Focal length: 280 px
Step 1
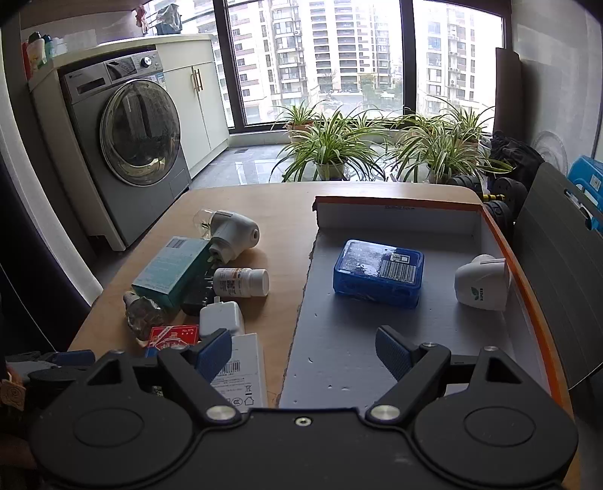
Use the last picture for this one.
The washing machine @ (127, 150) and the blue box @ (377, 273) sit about 108.6cm from each other.
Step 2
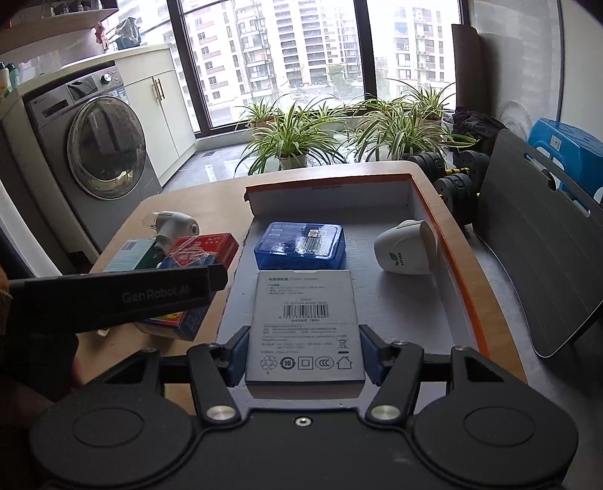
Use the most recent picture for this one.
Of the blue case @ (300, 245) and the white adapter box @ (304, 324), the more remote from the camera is the blue case.
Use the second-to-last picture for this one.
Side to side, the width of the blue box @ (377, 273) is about 8.3cm.
